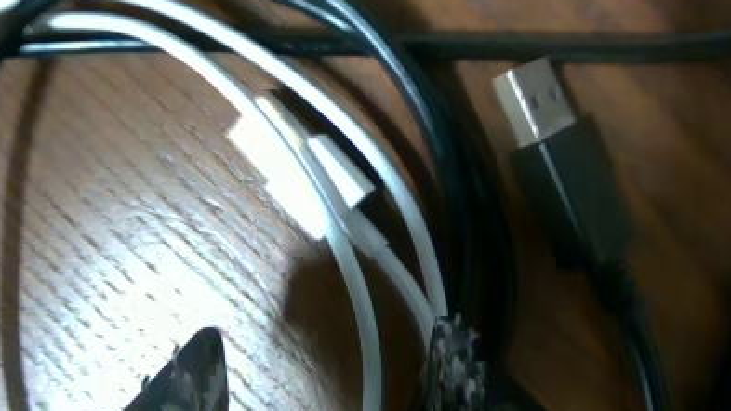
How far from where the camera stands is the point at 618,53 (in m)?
0.105

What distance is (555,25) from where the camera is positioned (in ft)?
0.350

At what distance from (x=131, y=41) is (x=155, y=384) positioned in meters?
0.064

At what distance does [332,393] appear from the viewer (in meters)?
0.114

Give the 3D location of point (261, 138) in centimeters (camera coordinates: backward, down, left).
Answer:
(-10.5, -1.2, 1.8)

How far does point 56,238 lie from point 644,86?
0.368ft

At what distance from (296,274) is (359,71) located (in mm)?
39

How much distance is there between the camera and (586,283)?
0.110 meters

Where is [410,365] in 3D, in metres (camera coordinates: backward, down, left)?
(-0.113, 0.029, -0.008)

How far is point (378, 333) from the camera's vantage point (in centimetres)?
11.3

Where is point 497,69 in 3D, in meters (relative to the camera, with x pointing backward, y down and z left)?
(-0.108, -0.024, -0.023)

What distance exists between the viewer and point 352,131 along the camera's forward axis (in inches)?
4.10

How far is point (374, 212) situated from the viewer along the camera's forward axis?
0.360ft

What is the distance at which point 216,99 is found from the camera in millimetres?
111

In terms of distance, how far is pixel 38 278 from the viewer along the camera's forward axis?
0.115 m

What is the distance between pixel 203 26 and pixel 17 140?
0.150ft

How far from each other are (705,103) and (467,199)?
44 mm

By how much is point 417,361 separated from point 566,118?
0.164 ft
